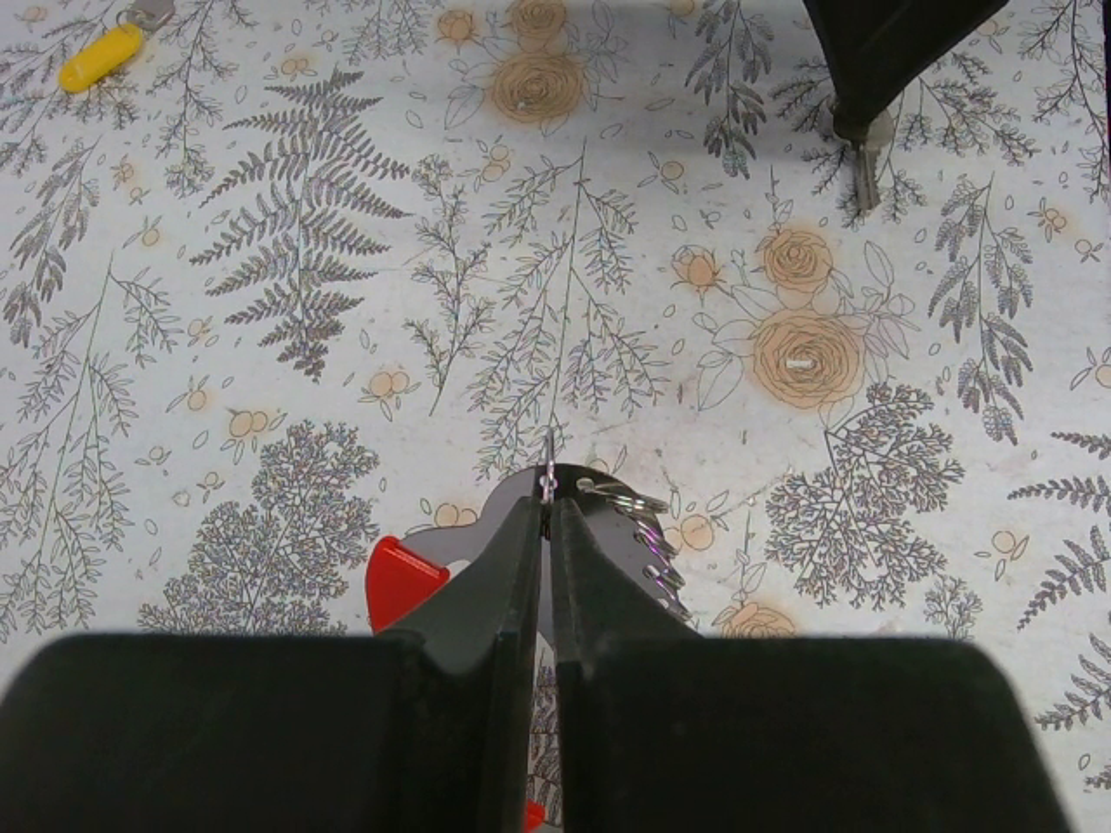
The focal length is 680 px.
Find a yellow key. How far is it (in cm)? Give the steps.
Pixel: (101, 56)
Edges: (62, 85), (141, 32)
Size in pixels = √((141 - 62)² + (85 - 32)²) = 95 px
Physical size ≈ 4.7 cm
Depth = focal length · physical size / size in pixels = 680 · 4.7 / 95 = 33.6 cm
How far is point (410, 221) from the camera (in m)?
0.289
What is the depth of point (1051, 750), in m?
0.205
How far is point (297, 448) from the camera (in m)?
0.265
